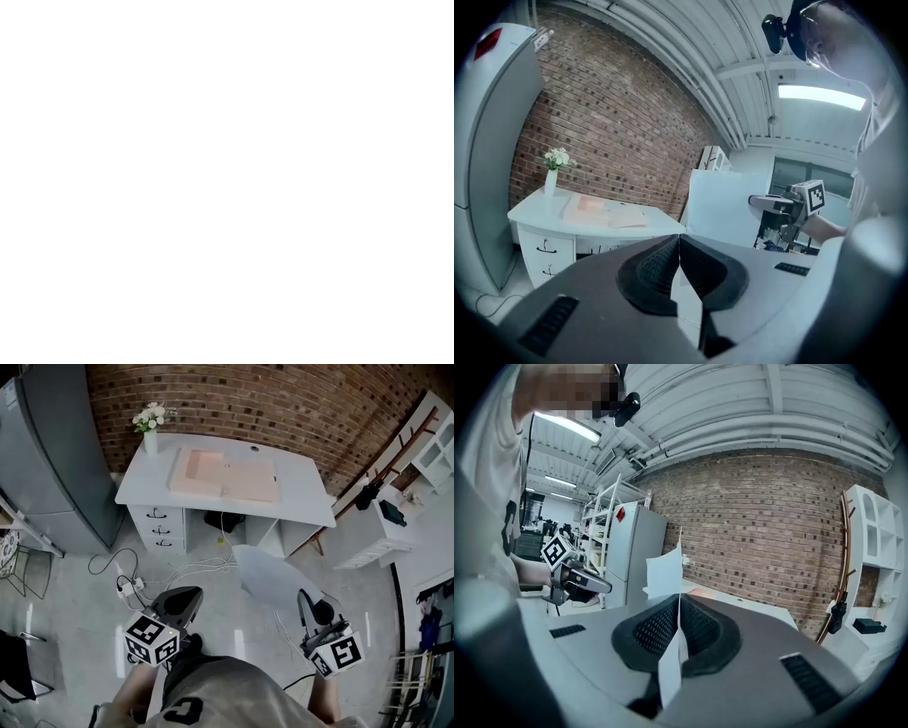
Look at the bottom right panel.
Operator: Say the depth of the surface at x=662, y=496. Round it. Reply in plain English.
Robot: The surface at x=662, y=496 appears at a camera distance of 6 feet.
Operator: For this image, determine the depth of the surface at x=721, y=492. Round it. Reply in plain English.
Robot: The estimated depth of the surface at x=721, y=492 from the camera is 4 feet.
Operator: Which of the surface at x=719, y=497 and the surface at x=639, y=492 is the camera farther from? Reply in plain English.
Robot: Of the surface at x=719, y=497 and the surface at x=639, y=492, the one with the larger depth is the surface at x=639, y=492.
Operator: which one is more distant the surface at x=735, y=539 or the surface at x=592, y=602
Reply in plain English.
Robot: Comparing the surface at x=592, y=602 and the surface at x=735, y=539, the more distant object is the surface at x=592, y=602.
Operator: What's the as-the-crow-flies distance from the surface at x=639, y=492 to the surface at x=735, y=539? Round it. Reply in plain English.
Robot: A string stretched from the surface at x=639, y=492 to the surface at x=735, y=539 would measure 6 feet.
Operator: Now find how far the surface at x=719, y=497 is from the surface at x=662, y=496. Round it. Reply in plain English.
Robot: Between the surface at x=662, y=496 and the surface at x=719, y=497, the distance is 3 feet.
